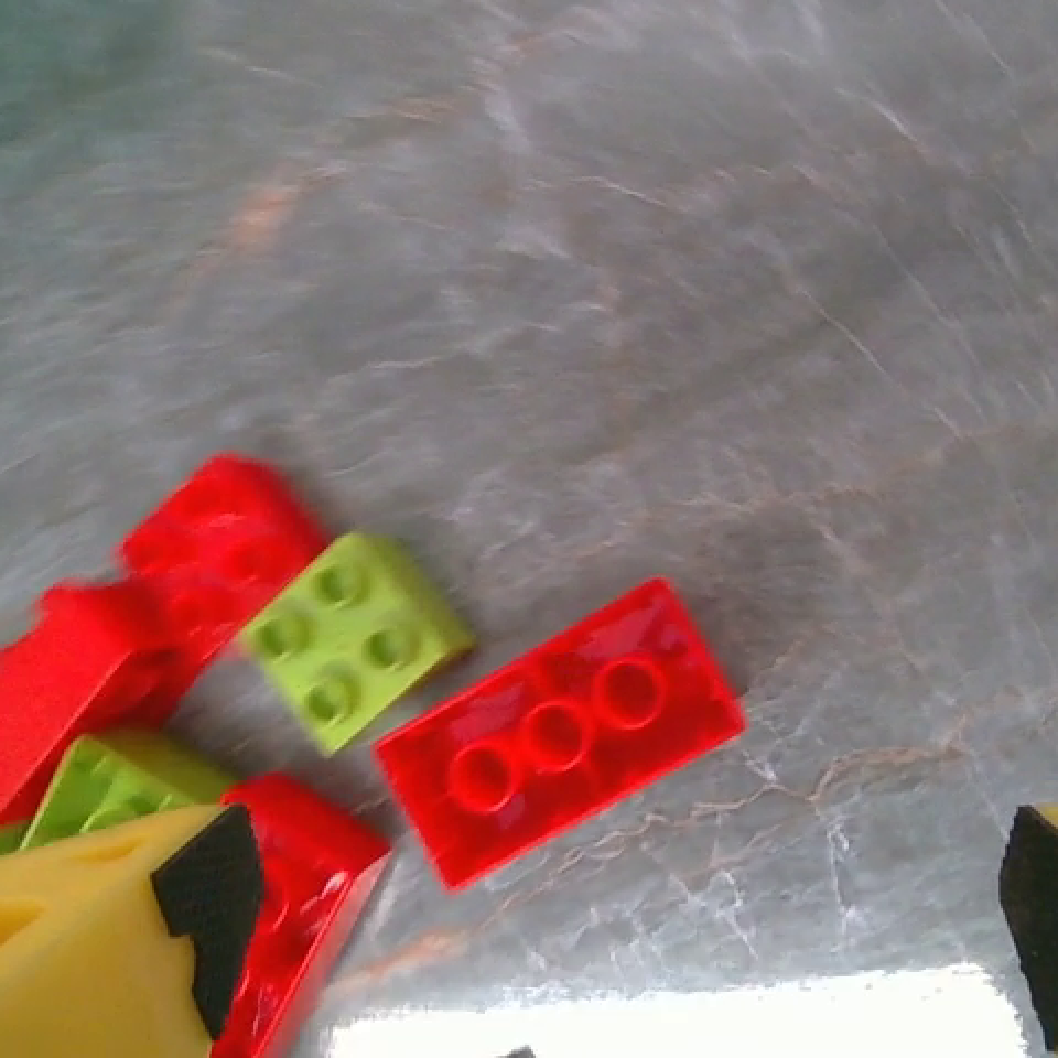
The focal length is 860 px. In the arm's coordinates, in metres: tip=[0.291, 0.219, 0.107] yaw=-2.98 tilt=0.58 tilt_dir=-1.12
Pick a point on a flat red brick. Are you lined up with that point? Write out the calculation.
Flat red brick: pixel (556, 728)
Spot straight below the gripper: (692, 753)
Offset right in the picture ≈ -0.027 m
Offset up in the picture ≈ 0.003 m
Picture right, in the arm's axes = (cos(yaw), sin(yaw)) = (cos(-2.98), sin(-2.98)) = (-0.987, -0.161)
Picture up, in the arm's axes = (-sin(yaw), cos(yaw)) = (0.161, -0.987)
Move = offset right · picture right + offset up · picture up = -0.027 · (-0.987, -0.161) + 0.003 · (0.161, -0.987) = (0.027, 0.001) m
Target = tip + move = (0.291, 0.219) + (0.027, 0.001) = (0.318, 0.220) m
Distance to move = √(0.027² + 0.001²) = 0.027 m
Lined up (within 0.02 m)? 0.027 ≥ 0.02, so no
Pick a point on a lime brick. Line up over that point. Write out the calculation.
Lime brick: pixel (355, 638)
Spot straight below the gripper: (692, 753)
Offset right in the picture ≈ -0.067 m
Offset up in the picture ≈ 0.020 m
Picture right, in the arm's axes = (cos(yaw), sin(yaw)) = (cos(-2.98), sin(-2.98)) = (-0.987, -0.161)
Picture up, in the arm's axes = (-sin(yaw), cos(yaw)) = (0.161, -0.987)
Move = offset right · picture right + offset up · picture up = -0.067 · (-0.987, -0.161) + 0.020 · (0.161, -0.987) = (0.069, -0.009) m
Target = tip + move = (0.291, 0.219) + (0.069, -0.009) = (0.360, 0.210) m
Distance to move = √(0.069² + (-0.009)²) = 0.070 m
Lined up to begin with (within 0.02 m)? 0.070 ≥ 0.02, so no
